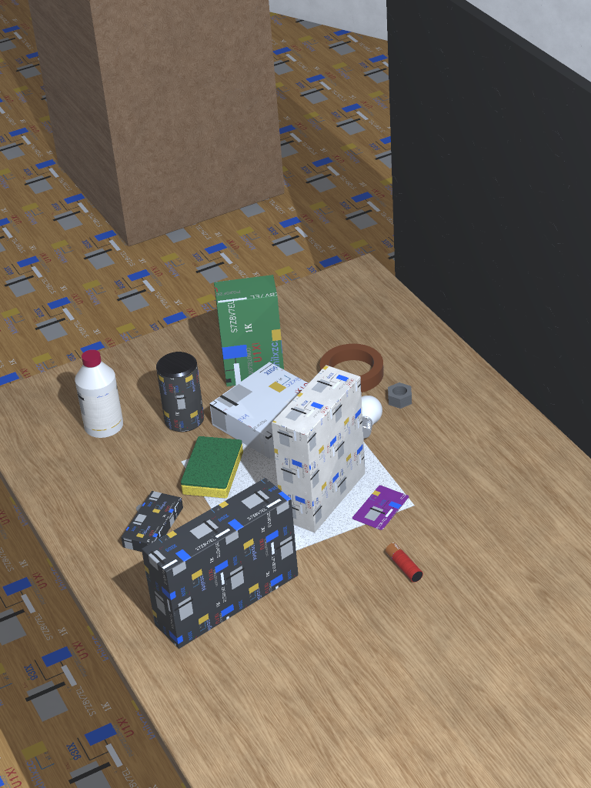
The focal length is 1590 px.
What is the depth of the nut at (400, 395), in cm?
262.7
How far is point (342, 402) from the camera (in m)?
2.348
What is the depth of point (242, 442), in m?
2.540
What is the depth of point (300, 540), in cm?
239.2
